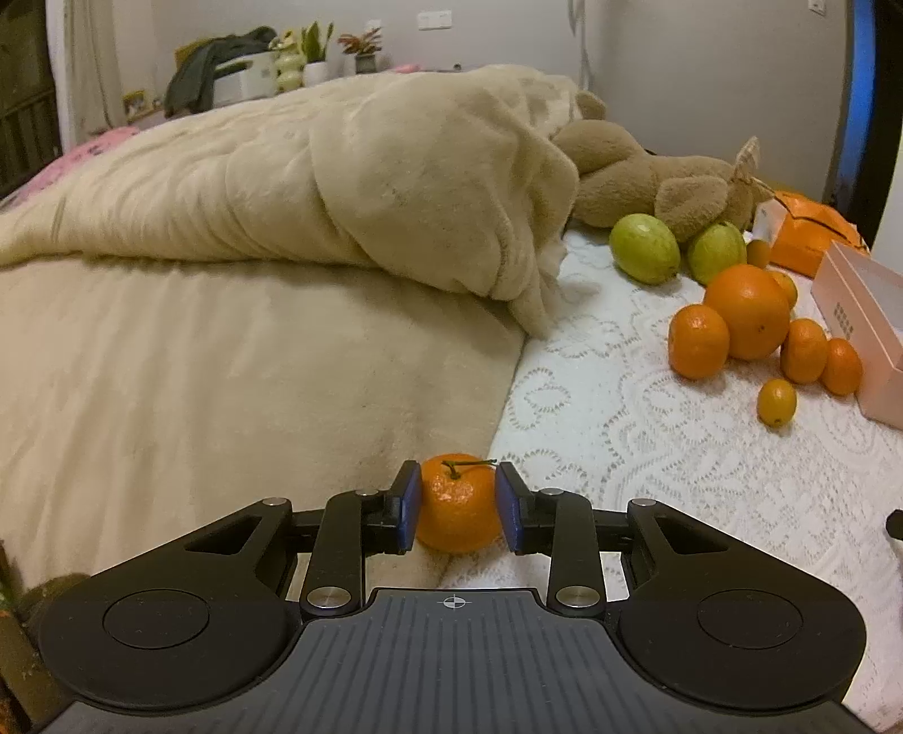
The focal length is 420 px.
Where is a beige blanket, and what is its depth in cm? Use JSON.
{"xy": [167, 396], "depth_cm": 19.6}
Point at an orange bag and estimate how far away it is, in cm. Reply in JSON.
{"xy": [801, 256], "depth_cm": 34.4}
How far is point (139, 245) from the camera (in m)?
0.333
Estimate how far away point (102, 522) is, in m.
0.136
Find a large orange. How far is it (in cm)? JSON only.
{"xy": [459, 516], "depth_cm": 14.6}
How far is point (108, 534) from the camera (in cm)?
13.3
